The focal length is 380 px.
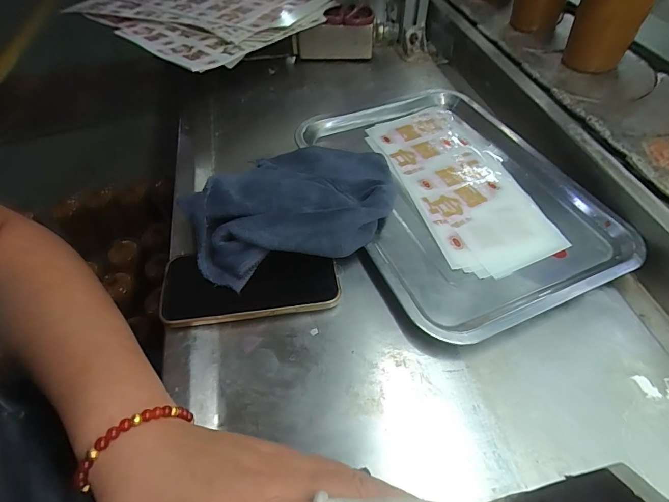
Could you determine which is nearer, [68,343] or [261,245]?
[68,343]

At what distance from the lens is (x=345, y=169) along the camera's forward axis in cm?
42.0

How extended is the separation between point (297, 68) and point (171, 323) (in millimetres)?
522

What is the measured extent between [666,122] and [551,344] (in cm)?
37.7

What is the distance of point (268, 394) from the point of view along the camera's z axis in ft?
0.982

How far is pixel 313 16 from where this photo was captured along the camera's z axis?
2.020 ft

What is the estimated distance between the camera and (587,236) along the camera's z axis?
395 mm

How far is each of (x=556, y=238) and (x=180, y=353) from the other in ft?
1.264

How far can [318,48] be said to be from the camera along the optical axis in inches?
24.95

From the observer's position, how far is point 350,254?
14.14 inches

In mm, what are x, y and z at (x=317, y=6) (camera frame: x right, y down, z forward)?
(-28, -409, 634)

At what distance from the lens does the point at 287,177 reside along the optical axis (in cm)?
38.6

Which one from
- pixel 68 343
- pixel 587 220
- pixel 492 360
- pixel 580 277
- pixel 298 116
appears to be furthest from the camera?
pixel 298 116

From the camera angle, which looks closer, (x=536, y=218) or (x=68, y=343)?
(x=68, y=343)

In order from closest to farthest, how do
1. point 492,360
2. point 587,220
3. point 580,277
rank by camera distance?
1. point 492,360
2. point 580,277
3. point 587,220

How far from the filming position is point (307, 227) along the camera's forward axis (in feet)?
1.094

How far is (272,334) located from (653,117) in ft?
1.822

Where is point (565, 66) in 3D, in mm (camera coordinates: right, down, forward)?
(360, -287, 591)

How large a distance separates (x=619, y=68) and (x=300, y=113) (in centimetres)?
48.8

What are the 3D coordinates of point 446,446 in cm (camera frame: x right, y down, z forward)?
(8.2, 14.3, 27.7)

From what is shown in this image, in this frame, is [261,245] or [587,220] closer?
[261,245]

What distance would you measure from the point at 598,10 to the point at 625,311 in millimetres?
441

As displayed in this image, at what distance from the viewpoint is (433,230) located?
40.6 cm
